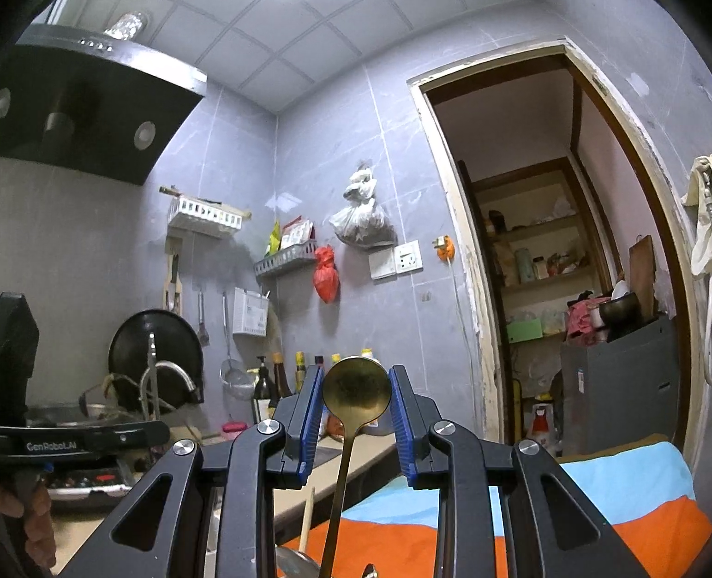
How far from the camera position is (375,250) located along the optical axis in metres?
0.904

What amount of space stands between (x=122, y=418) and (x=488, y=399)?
88.3 centimetres

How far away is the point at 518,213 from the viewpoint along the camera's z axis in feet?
6.044

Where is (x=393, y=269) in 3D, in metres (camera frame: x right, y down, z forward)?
(0.116, -0.061, 0.864)

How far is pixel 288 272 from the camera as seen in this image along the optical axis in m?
1.106

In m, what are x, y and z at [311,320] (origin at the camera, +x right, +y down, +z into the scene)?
(-0.162, 0.116, 1.030)

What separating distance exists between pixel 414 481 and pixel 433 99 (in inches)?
50.37

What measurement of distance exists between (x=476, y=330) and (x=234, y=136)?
1.279 metres

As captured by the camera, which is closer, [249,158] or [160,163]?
[160,163]

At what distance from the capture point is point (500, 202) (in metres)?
1.928

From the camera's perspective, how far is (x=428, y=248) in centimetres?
81.8

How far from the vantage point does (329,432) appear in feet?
2.451

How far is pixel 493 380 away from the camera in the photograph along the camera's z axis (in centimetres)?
67.3

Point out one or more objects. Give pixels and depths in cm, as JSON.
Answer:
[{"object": "brass spoon", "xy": [355, 388], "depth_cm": 11.3}]

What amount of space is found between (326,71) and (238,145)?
0.605 m

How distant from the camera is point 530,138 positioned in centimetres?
162.8

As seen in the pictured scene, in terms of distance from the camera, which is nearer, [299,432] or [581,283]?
[299,432]

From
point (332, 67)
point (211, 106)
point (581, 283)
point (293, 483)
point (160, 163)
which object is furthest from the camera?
point (581, 283)
